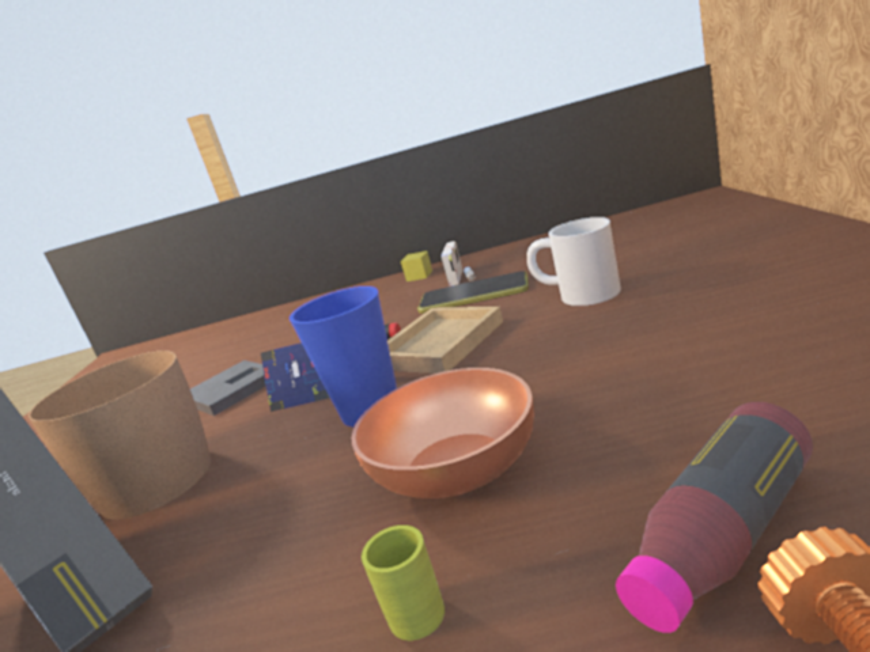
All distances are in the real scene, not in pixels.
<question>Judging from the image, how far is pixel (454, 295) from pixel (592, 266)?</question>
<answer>Approx. 208 mm.</answer>
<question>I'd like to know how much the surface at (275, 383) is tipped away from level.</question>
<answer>Approx. 61°.</answer>
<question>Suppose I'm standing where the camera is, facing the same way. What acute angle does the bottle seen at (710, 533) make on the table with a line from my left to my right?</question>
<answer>Approx. 43°.</answer>
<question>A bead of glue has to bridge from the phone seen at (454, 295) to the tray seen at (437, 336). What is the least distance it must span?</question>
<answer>Approx. 40 mm.</answer>
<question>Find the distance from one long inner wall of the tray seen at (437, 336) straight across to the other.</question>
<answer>Approx. 83 mm.</answer>
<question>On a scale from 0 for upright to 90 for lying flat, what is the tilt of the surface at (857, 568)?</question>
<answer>Approx. 0°.</answer>
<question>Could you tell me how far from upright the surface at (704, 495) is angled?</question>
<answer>Approx. 80°.</answer>
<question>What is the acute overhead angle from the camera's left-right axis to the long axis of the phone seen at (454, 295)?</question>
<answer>Approx. 7°.</answer>
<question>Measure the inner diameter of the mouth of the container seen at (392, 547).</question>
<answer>Approx. 28 mm.</answer>
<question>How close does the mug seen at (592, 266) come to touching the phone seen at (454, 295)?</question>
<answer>Approx. 37 mm.</answer>
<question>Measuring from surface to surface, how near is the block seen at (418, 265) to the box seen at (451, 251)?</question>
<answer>Approx. 47 mm.</answer>
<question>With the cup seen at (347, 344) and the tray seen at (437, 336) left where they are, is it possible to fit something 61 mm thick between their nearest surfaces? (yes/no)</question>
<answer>No.</answer>
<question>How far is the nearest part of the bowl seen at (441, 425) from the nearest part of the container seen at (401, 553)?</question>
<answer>Approx. 49 mm.</answer>
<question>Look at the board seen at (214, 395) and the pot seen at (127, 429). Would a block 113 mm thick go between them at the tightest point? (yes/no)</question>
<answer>No.</answer>
